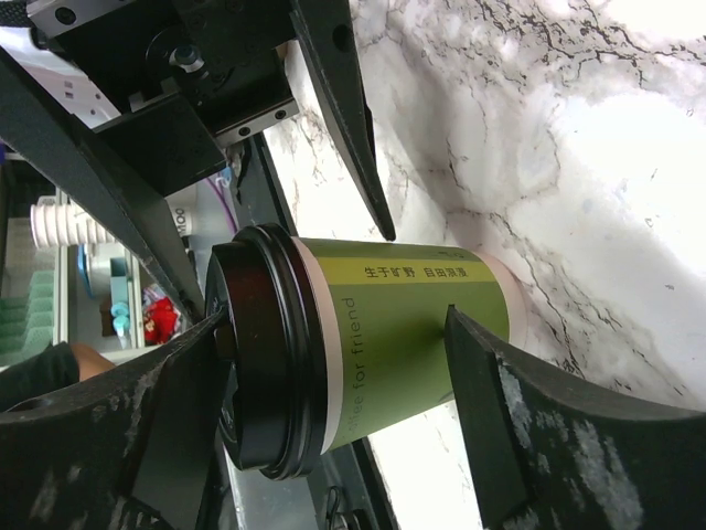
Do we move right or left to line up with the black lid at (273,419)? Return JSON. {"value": "left"}
